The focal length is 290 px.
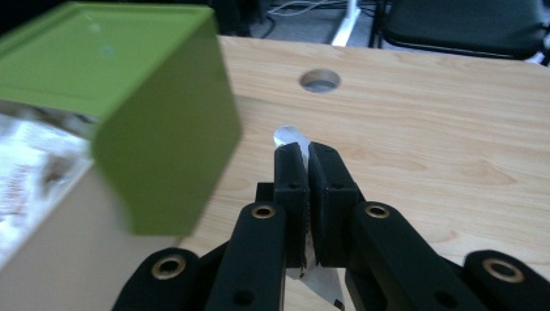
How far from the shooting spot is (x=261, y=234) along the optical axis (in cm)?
6.4

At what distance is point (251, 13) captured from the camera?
5.516 feet

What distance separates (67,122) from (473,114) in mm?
357

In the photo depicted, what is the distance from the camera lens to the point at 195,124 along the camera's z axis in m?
0.209

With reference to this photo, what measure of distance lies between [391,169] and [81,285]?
234 mm

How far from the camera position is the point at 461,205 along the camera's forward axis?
22.1 cm

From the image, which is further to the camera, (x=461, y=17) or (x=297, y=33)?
(x=297, y=33)

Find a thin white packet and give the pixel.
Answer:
(286, 136)

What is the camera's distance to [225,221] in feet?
0.766

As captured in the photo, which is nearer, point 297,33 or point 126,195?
point 126,195

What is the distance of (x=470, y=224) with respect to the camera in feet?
0.692

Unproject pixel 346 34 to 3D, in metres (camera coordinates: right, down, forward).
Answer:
(0.402, -0.676, 1.583)

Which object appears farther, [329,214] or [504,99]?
[504,99]

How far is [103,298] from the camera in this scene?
6.40 inches

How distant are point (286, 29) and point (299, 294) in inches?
68.14

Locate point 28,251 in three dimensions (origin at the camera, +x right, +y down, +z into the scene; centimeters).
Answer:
(-10.3, 4.0, 11.8)

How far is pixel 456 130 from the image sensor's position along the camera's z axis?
10.65 inches

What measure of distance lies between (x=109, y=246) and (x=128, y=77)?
0.311 ft
